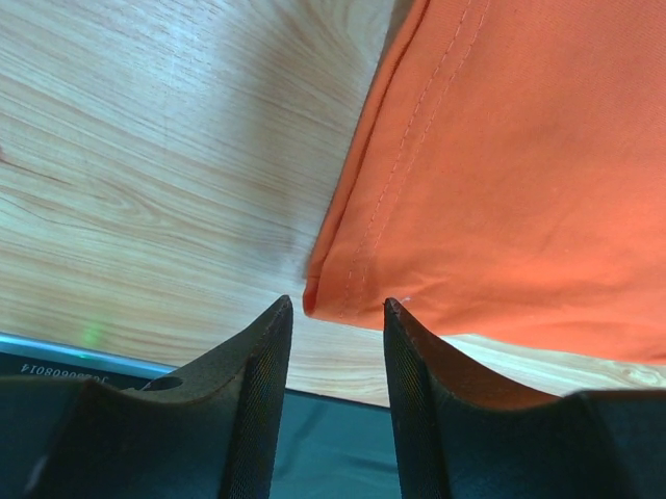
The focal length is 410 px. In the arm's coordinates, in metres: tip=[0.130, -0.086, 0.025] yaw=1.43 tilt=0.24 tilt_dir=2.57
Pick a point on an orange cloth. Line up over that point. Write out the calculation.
Orange cloth: at (497, 205)
Spot straight below the gripper: (333, 280)
Offset right in the image ≈ 0.061 m
Offset up in the image ≈ 0.030 m
Image right, in the arm's axes = (cos(yaw), sin(yaw)) = (cos(1.43), sin(1.43)) = (0.140, 0.990)
Image up, in the arm's axes = (-sin(yaw), cos(yaw)) = (-0.990, 0.140)
Move = offset right · image right + offset up · image up = 0.061 · (0.140, 0.990) + 0.030 · (-0.990, 0.140) = (-0.021, 0.065) m
Target = tip + move = (0.130, -0.086) + (-0.021, 0.065) = (0.109, -0.021) m
Distance to move = √((-0.021)² + 0.065²) = 0.068 m
Lined up to begin with (within 0.02 m)? 0.068 ≥ 0.02, so no
